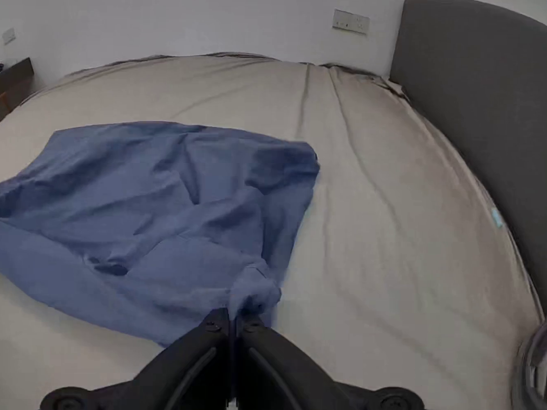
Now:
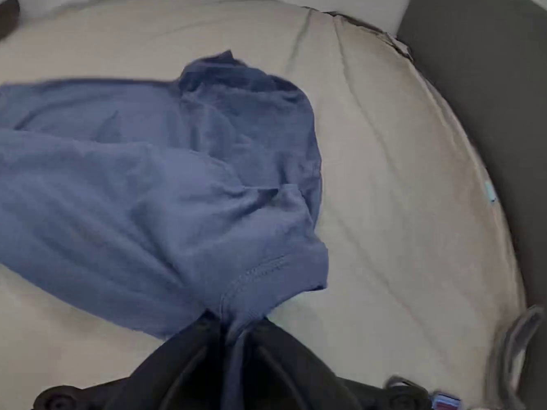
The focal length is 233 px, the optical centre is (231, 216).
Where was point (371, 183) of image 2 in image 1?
[381, 245]
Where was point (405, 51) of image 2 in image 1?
[399, 91]
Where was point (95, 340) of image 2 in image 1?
out of view
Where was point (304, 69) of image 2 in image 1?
[311, 137]
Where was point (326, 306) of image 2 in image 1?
[348, 363]
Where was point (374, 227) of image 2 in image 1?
[386, 286]
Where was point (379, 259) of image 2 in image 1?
[392, 314]
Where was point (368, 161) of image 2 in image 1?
[376, 225]
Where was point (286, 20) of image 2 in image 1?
[287, 82]
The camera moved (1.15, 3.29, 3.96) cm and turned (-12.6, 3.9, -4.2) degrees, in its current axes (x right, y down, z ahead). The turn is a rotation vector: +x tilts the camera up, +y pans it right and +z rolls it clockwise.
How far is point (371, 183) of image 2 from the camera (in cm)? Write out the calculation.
Match in image 1: (381, 245)
Lens distortion: too large to triangulate
Depth by eye ≈ 25.6 cm
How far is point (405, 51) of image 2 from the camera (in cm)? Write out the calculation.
Match in image 1: (399, 91)
Lens distortion: too large to triangulate
Depth by eye ≈ 60.9 cm
